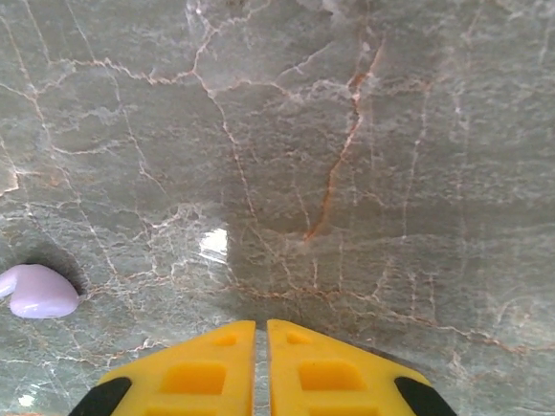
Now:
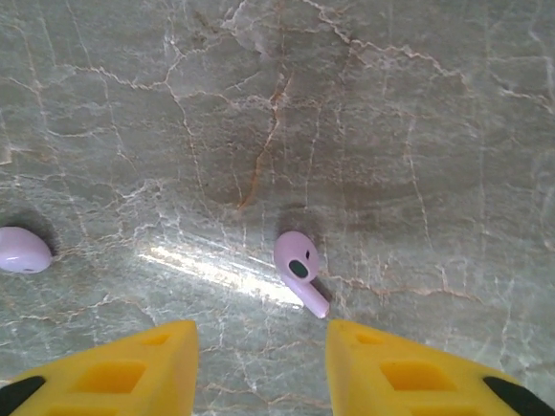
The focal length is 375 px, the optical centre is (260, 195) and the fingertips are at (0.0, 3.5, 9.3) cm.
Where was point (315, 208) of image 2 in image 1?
[417, 238]
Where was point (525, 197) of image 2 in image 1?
out of view
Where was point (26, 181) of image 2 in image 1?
[38, 210]
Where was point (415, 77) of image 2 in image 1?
out of view
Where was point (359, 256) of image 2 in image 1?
[484, 302]
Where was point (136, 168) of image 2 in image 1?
[166, 191]
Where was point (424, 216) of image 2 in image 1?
out of view
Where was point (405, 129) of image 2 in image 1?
out of view
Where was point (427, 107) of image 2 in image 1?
out of view
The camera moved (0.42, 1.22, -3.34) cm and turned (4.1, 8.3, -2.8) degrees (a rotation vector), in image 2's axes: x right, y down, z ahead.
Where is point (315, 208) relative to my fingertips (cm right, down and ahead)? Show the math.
Match in image 1: (417, 238)
Lens distortion: small
Corrected for the turn = (417, 238) rotated by (-4.1, -8.3, 2.8) degrees = (355, 269)
Shift in y = 269 - 208 = 61 px
Pixels from centre = 269 - 195 = 74 px
Depth = (focal length * move down - pixels from centre * move ahead) / shift = (375 * 1.22 - 74 * (-3.34)) / 61 = (457.5 - (-247.16)) / 61 = 704.66 / 61 = 11.6 cm
Right of the camera = (x - centre x) * depth / focal length = (315 - 260) * 11.6 / 375 = 1.7 cm
Down from the camera = (y - centre y) * depth / focal length = (208 - 195) * 11.6 / 375 = 0.4 cm
From the fingertips = (right, down, depth) - fingertips = (1.7, 0.4, 11.6) - (0.0, 3.5, 9.3) = (1.7, -3.1, 2.3) cm
Between the fingers? no
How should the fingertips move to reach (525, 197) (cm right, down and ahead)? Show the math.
Match in image 1: out of view, so can't triangulate
Estimated depth ≈ 10.8 cm
Right of the camera = (x - centre x) * depth / focal length = (525 - 260) * 10.8 / 375 = 7.6 cm
Down from the camera = (y - centre y) * depth / focal length = (197 - 195) * 10.8 / 375 = 0.1 cm
From the fingertips = (right, down, depth) - fingertips = (7.6, 0.1, 10.8) - (0.0, 3.5, 9.3) = (7.6, -3.4, 1.5) cm
Between the fingers? no
